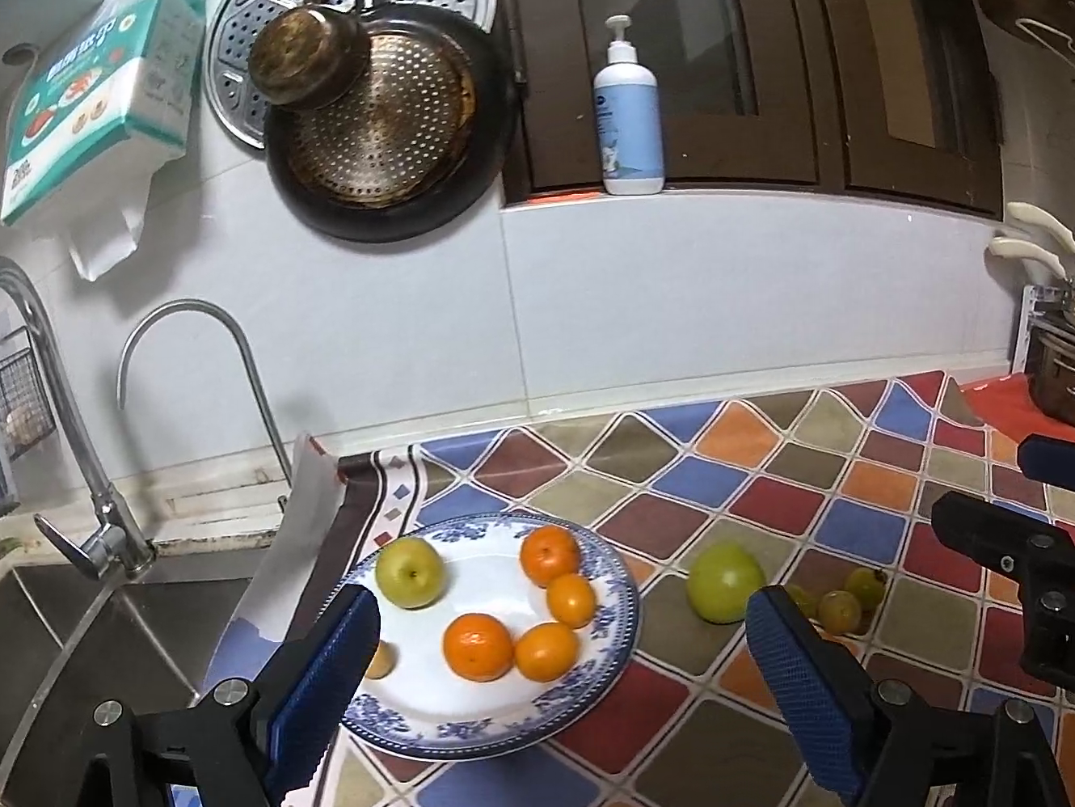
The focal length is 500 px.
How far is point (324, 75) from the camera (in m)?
0.259
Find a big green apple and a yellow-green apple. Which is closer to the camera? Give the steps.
Big green apple: at (725, 583), depth ≈ 26.9 cm
Yellow-green apple: at (408, 572), depth ≈ 30.7 cm
Comparison: 26.9 < 30.7
Closer: big green apple
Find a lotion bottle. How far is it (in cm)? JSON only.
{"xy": [629, 127], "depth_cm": 37.9}
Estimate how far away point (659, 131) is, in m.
0.388
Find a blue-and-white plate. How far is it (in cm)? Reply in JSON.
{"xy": [617, 632], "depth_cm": 27.7}
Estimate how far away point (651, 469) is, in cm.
45.9
